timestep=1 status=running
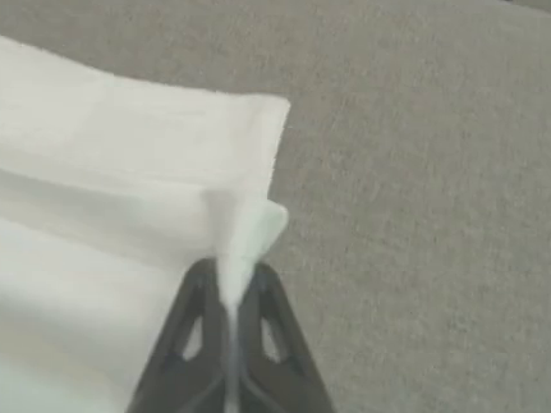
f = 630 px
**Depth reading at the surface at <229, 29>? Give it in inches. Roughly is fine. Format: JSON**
{"answer_in": 11}

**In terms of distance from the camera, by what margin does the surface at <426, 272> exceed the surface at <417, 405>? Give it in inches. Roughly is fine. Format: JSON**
{"answer_in": 1}

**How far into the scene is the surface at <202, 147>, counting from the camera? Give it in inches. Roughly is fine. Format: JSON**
{"answer_in": 8}

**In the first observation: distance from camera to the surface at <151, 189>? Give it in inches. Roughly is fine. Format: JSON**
{"answer_in": 8}

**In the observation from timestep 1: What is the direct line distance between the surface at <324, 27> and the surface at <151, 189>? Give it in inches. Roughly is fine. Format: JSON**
{"answer_in": 6}

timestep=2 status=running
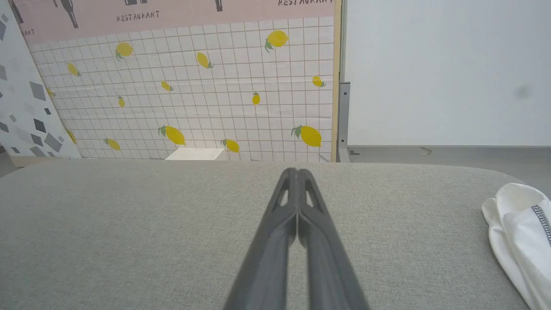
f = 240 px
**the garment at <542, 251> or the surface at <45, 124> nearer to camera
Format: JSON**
{"answer": "garment at <542, 251>"}

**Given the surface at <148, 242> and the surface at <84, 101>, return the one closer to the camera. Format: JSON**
{"answer": "surface at <148, 242>"}

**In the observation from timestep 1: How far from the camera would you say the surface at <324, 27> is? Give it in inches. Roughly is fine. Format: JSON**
{"answer_in": 12}

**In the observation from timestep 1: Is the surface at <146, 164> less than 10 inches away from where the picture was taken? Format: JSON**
{"answer": true}

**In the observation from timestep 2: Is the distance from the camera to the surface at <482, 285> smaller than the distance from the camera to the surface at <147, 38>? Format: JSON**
{"answer": true}

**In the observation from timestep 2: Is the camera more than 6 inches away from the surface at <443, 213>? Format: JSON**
{"answer": true}

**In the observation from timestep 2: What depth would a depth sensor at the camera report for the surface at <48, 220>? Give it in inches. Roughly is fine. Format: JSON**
{"answer_in": 14}

